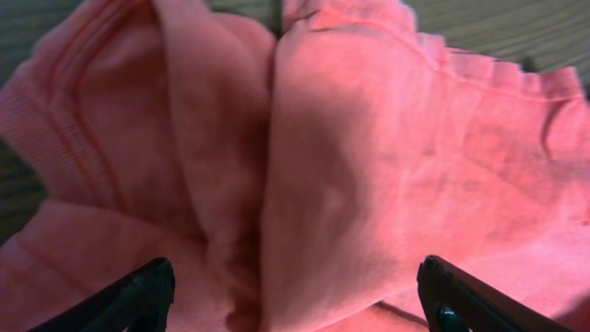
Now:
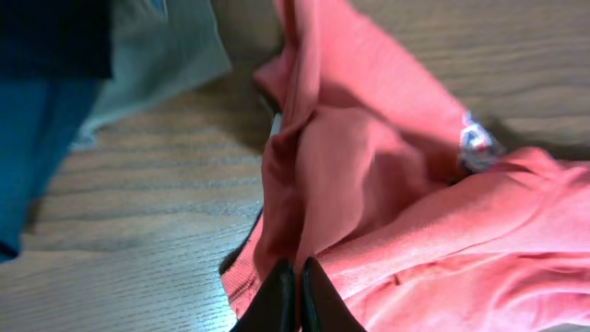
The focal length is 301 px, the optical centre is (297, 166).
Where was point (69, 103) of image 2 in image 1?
out of view
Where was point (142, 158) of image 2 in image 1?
out of view
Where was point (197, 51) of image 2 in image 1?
out of view
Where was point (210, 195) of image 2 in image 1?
out of view
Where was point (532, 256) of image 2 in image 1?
out of view
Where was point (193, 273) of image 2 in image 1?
out of view
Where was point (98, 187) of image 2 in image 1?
out of view
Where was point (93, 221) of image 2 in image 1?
out of view
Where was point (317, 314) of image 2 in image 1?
on the gripper
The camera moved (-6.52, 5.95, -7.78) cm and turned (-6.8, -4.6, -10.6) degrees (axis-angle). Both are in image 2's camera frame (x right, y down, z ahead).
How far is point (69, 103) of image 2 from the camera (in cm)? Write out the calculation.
Same point in image 1: out of view, so can't triangulate
Depth by eye ≈ 12.2 cm
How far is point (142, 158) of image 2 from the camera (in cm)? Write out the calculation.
Same point in image 1: out of view, so can't triangulate
Depth by eye ≈ 17.6 cm
